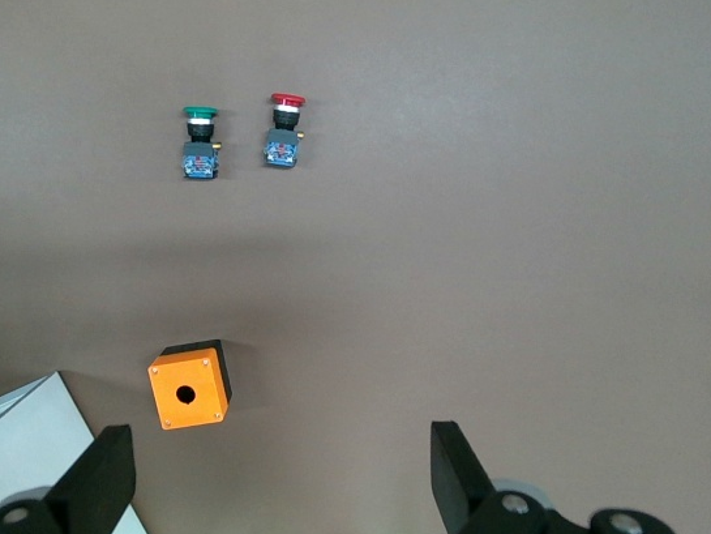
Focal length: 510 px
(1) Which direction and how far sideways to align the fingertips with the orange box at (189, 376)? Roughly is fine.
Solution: 0.13 m to the left
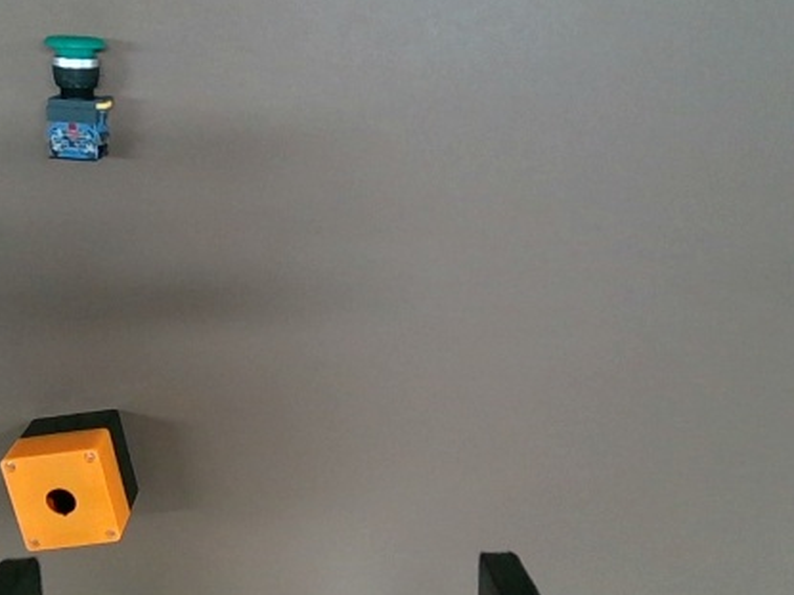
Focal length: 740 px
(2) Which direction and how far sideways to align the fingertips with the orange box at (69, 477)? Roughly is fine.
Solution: 0.16 m to the left
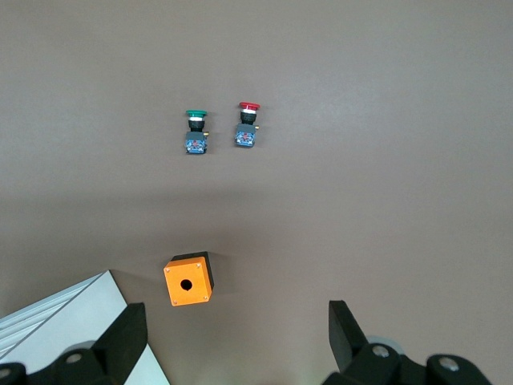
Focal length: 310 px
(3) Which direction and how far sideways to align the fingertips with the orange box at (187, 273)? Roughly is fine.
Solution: 0.12 m to the left
